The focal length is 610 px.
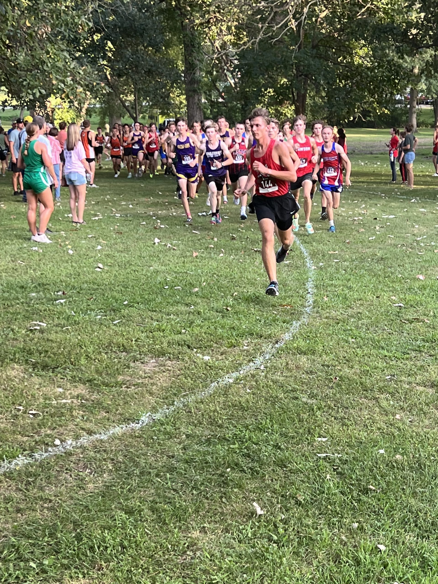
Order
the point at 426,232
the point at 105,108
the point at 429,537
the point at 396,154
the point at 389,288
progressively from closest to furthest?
the point at 429,537 → the point at 389,288 → the point at 426,232 → the point at 396,154 → the point at 105,108

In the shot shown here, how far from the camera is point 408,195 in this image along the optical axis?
60.4 ft

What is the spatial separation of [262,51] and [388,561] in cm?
2593

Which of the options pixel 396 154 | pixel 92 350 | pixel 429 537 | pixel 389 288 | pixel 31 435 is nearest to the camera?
pixel 429 537

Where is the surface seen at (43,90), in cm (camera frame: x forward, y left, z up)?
(1360, 389, 446)

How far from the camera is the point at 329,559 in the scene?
2955 mm

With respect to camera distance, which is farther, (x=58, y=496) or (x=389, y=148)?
(x=389, y=148)

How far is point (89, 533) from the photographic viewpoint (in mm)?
3123

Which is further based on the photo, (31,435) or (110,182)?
(110,182)

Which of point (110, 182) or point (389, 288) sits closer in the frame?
point (389, 288)

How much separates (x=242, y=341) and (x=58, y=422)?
2.10 metres

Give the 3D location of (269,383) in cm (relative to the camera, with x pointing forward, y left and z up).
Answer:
(491, -40, -73)

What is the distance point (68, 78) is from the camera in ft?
47.3

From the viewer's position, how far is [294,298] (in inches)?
284

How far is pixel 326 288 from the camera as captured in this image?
769cm

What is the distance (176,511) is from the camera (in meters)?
3.32

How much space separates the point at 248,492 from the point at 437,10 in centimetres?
2212

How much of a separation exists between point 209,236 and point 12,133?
10664mm

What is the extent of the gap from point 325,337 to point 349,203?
1134cm

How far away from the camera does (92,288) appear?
7727 mm

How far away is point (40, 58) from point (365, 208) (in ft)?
27.9

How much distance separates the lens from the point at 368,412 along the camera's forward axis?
14.4 ft

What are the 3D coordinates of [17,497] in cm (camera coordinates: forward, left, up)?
(344, 113, -115)
